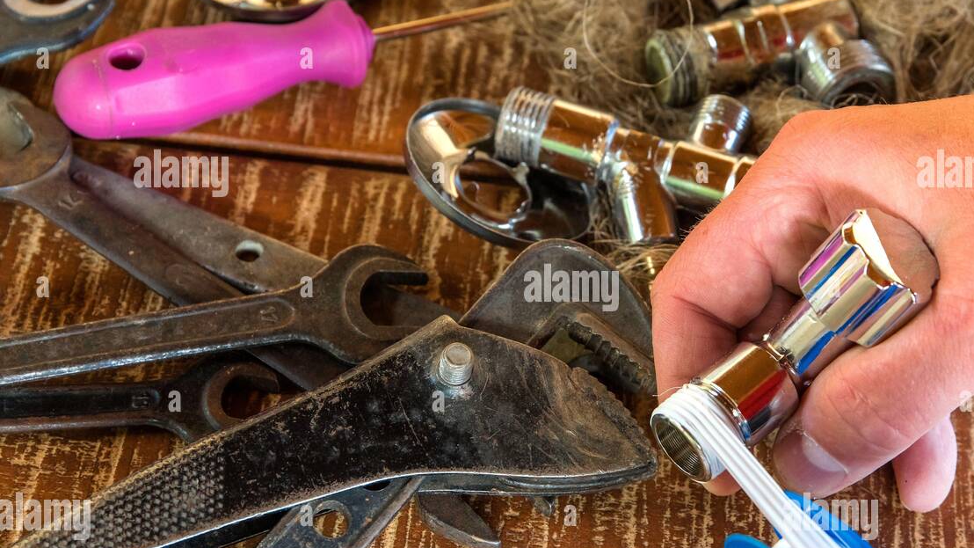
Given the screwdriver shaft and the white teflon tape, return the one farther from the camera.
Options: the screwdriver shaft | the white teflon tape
the screwdriver shaft
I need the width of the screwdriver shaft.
0.5 centimeters
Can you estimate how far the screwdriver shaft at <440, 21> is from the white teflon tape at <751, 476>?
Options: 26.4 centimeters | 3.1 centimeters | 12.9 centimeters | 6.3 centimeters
26.4 centimeters
